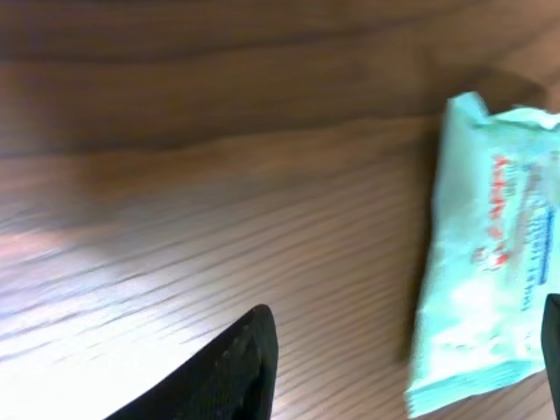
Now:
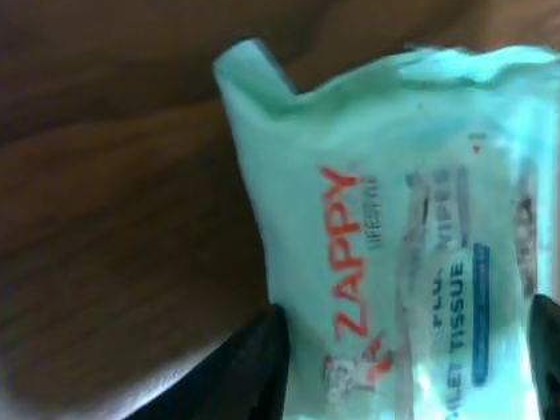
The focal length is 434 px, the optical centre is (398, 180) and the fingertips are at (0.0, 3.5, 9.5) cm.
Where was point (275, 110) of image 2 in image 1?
[473, 124]
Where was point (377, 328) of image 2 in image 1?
[503, 238]
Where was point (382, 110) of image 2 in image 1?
[516, 132]
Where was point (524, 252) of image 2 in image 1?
out of view
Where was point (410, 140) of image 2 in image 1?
[528, 149]
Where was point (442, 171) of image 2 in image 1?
[539, 166]
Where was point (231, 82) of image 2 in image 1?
[458, 109]
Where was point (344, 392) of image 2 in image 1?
[483, 269]
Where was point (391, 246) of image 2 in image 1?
[517, 197]
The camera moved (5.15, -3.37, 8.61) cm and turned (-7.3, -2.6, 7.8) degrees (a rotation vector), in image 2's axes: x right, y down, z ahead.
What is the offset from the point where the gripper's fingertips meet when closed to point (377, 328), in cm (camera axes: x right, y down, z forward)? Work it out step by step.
Same point in image 1: (503, 238)
Lens distortion: small
Corrected for the turn = (503, 238) rotated by (7.3, 2.6, -7.8) degrees = (526, 167)
Parallax in y = 167 - 328 = -161 px
Pixels from centre = 167 - 180 = -13 px
Depth = (focal length · move down - pixels from centre · move ahead) / parallax = (434 · (-3.37) - (-13) · 8.61) / (-161) = (-1462.58 - (-111.93)) / (-161) = -1350.65 / (-161) = 8.4 cm
Right of the camera = (x - centre x) · depth / focal length = (377 - 398) · 8.4 / 434 = -0.4 cm
Down from the camera = (y - centre y) · depth / focal length = (328 - 180) · 8.4 / 434 = 2.9 cm
Offset = (right, down, depth) - fingertips = (-0.4, 2.9, 8.4) - (0.0, 3.5, 9.5) = (-0.4, -0.6, -1.1) cm
Between the fingers? maybe
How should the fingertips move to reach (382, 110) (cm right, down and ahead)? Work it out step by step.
Same point in image 1: (516, 132)
Lens distortion: small
Corrected for the turn = (516, 132) rotated by (7.3, 2.6, -7.8) degrees = (529, 56)
Parallax in x = 529 - 382 = 147 px
Pixels from centre = 529 - 398 = 131 px
Depth = (focal length · move right - pixels from centre · move ahead) / parallax = (434 · 5.15 - 131 · 8.61) / 147 = (2235.1 - 1127.91) / 147 = 1107.19 / 147 = 7.5 cm
Right of the camera = (x - centre x) · depth / focal length = (382 - 398) · 7.5 / 434 = -0.3 cm
Down from the camera = (y - centre y) · depth / focal length = (110 - 180) · 7.5 / 434 = -1.2 cm
Offset = (right, down, depth) - fingertips = (-0.3, -1.2, 7.5) - (0.0, 3.5, 9.5) = (-0.3, -4.7, -2.0) cm
Between the fingers? no
